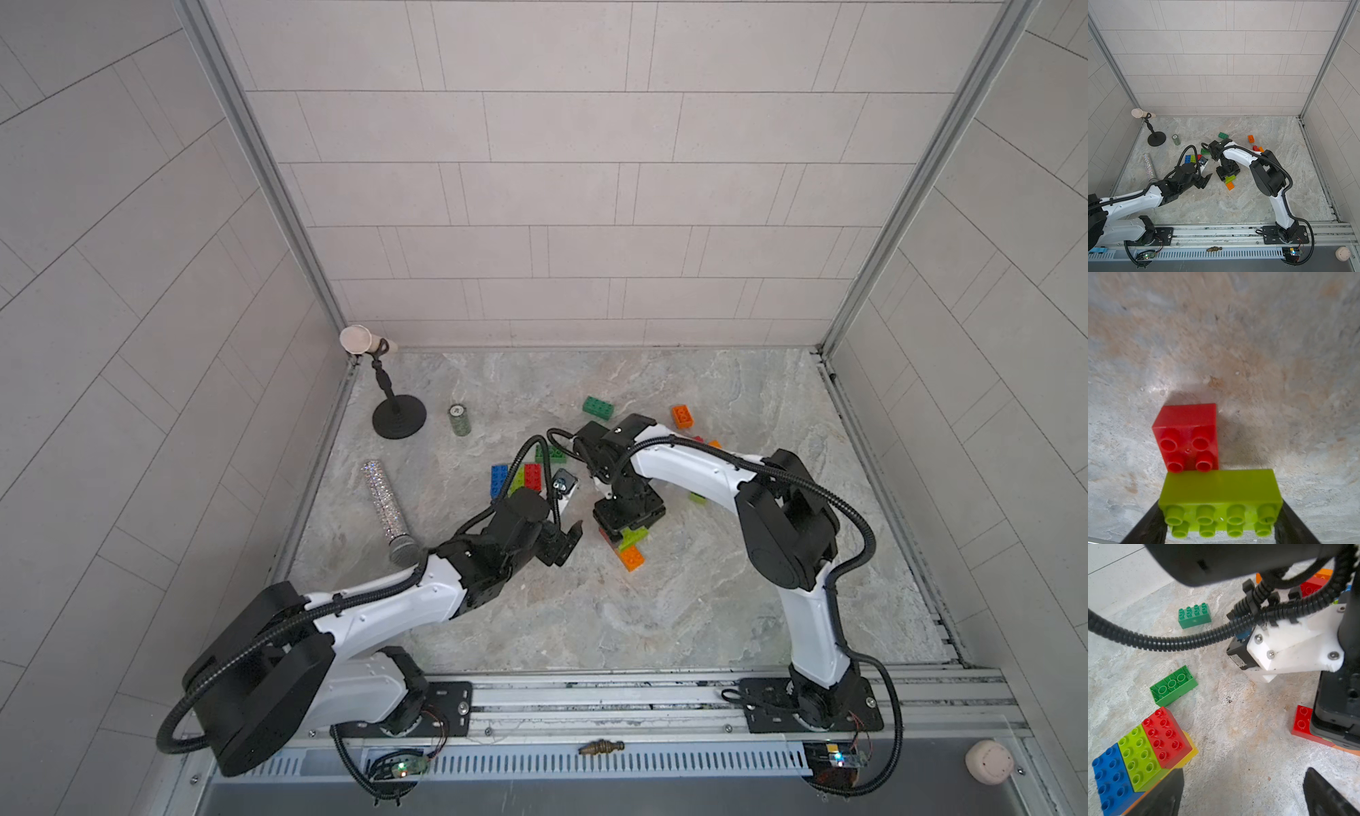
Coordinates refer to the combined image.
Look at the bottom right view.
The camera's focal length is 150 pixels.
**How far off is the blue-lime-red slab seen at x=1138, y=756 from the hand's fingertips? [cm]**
Around 13.9 cm, I'd say.

